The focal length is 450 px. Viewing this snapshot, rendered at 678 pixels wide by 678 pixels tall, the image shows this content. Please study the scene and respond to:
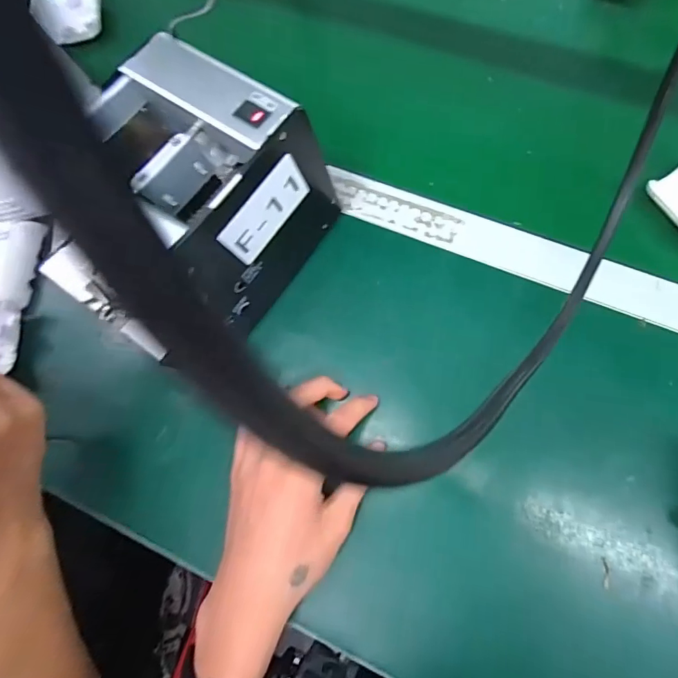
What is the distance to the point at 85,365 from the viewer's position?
438mm

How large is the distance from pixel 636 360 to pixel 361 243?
9.74 inches

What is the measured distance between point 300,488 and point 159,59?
295mm

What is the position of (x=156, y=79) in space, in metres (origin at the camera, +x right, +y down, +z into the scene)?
(-0.117, -0.172, 0.290)

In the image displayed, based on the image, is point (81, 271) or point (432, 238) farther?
point (432, 238)

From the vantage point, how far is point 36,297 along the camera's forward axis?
440 mm

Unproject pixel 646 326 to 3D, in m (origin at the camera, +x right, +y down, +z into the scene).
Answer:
(0.251, -0.012, 0.342)

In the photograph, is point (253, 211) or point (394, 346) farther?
point (394, 346)

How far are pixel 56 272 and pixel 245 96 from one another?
18.2 cm

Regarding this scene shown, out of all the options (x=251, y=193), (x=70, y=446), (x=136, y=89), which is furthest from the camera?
(x=70, y=446)

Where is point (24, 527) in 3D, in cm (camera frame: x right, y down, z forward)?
(-17.7, 10.3, 31.2)

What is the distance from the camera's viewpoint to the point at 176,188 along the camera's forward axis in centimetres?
31.5

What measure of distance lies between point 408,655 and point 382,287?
11.25 inches

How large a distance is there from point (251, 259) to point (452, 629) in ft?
1.070

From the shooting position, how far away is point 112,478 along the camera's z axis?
0.424 meters

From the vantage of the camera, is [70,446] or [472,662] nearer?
[472,662]

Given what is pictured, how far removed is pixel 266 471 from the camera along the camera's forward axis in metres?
0.327

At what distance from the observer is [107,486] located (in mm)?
421

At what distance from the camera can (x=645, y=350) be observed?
1.119ft

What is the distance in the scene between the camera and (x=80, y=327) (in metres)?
0.444

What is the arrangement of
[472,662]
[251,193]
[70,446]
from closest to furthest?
[251,193], [472,662], [70,446]

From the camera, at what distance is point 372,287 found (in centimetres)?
39.8

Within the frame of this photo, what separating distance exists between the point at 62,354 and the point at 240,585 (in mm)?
252
